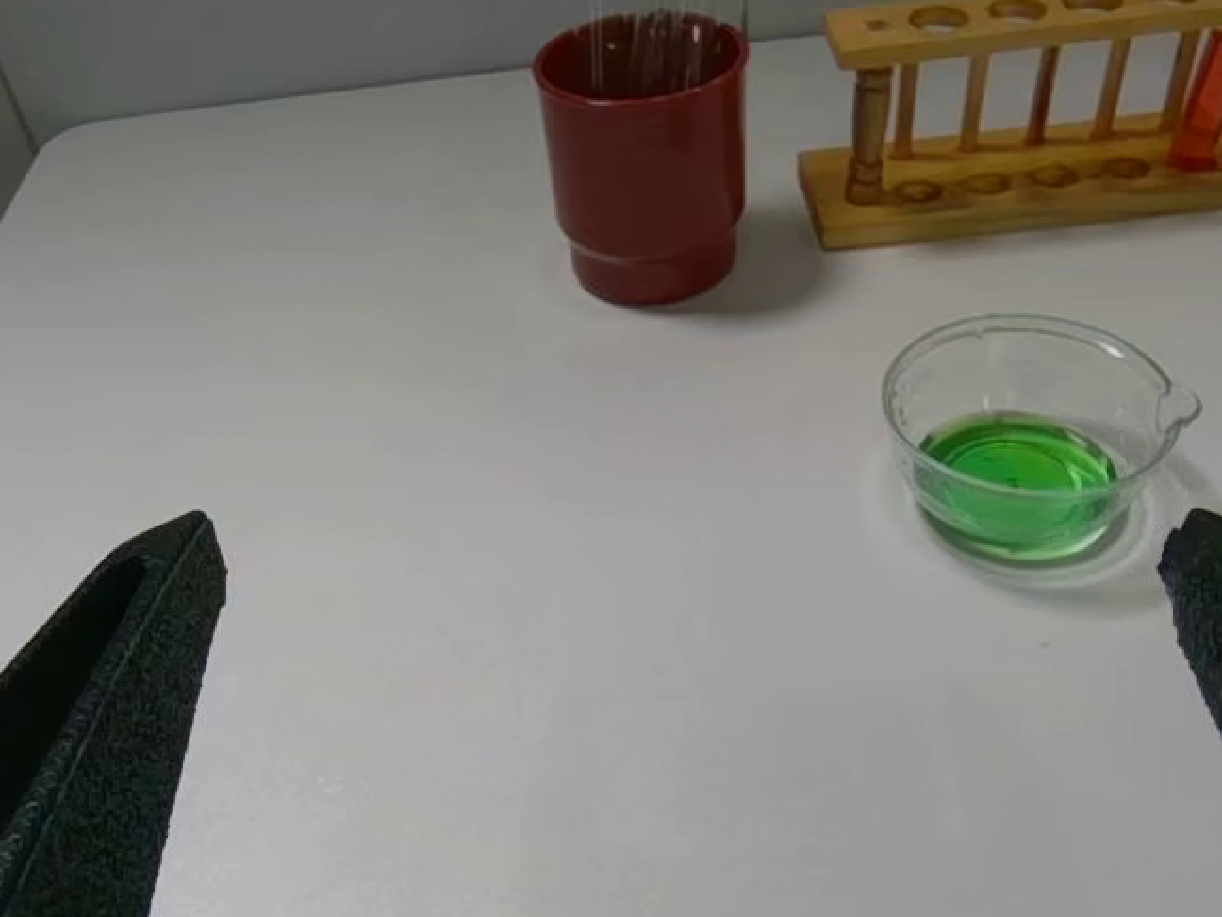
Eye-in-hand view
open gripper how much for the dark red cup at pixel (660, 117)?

Something like 7.3 centimetres.

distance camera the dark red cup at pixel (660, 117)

I'd say 43.2 centimetres.

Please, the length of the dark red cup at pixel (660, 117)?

close to 11.2 centimetres

